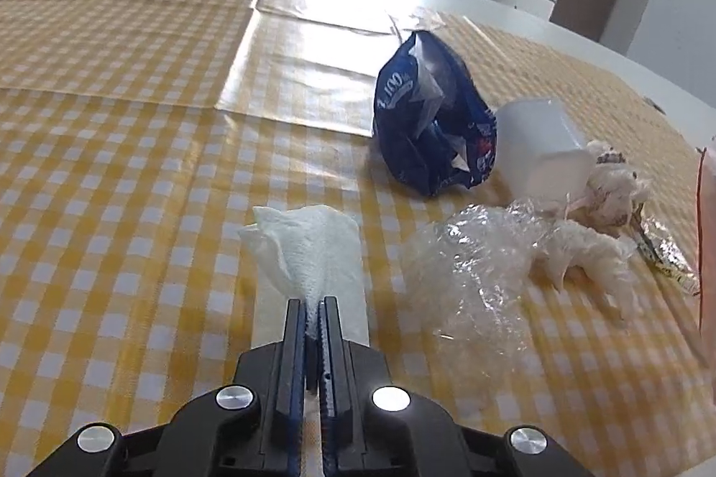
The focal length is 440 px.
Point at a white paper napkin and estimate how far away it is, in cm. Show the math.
Location: (310, 251)
Opposite edges: (258, 278), (363, 272)
Size in pixels = √((363 − 258)² + (278 − 272)²) = 105 px
Actual size ≈ 3.5 cm
Distance from the camera = focal length × actual size / size in pixels = 440 × 3.5 / 105 = 14.7 cm
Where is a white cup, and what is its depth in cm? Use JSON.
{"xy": [541, 152], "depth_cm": 25.9}
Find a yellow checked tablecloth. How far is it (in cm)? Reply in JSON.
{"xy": [16, 163], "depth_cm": 22.7}
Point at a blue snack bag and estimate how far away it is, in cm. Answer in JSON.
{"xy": [430, 113], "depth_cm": 27.3}
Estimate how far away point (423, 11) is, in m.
0.711
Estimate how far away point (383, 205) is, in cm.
26.5
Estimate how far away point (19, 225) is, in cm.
19.3
